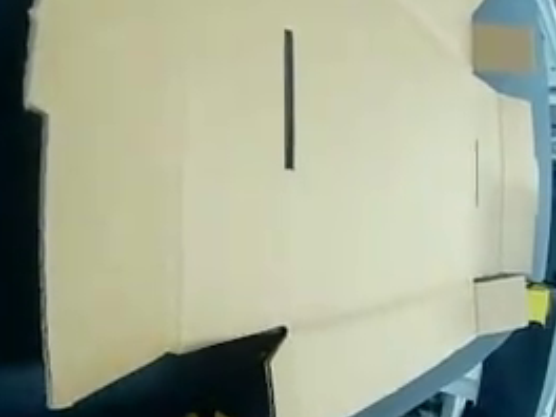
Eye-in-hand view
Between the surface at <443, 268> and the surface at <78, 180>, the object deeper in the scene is the surface at <443, 268>.
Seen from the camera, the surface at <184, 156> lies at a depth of 4.1 in.
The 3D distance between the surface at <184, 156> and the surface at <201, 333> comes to 1.8 in.
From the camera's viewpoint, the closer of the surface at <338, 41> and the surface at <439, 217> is the surface at <338, 41>.
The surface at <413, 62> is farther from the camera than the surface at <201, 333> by 3.6 in.
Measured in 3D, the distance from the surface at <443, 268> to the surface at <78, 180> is 7.7 in.
